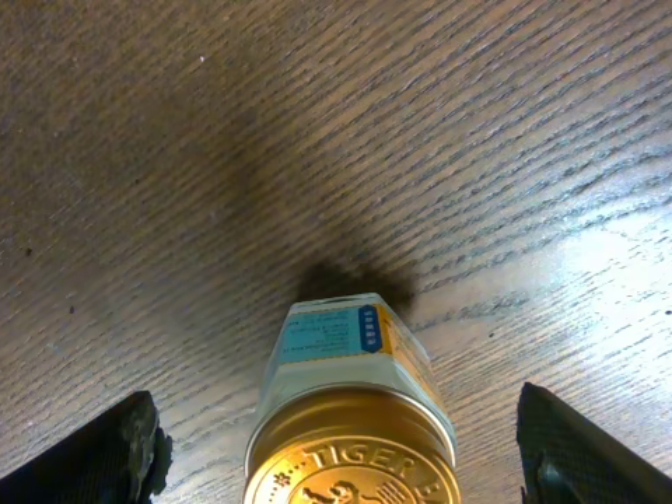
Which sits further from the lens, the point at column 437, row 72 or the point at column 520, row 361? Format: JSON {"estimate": "point at column 520, row 361"}
